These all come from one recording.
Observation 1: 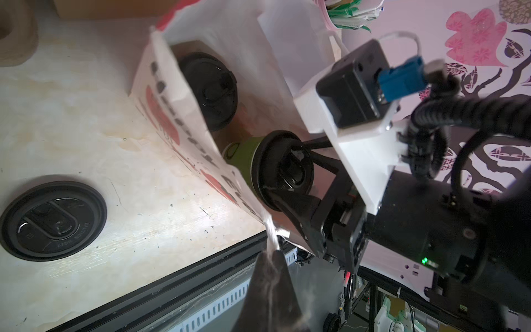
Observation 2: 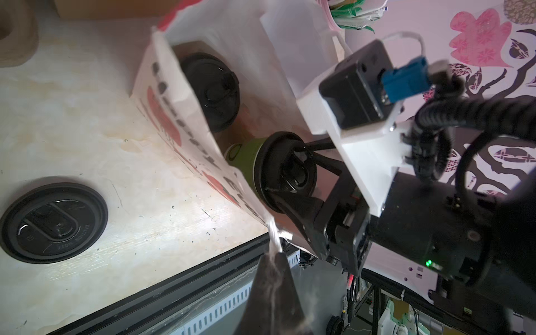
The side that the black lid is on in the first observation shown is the left.
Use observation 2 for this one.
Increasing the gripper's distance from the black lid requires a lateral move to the right.
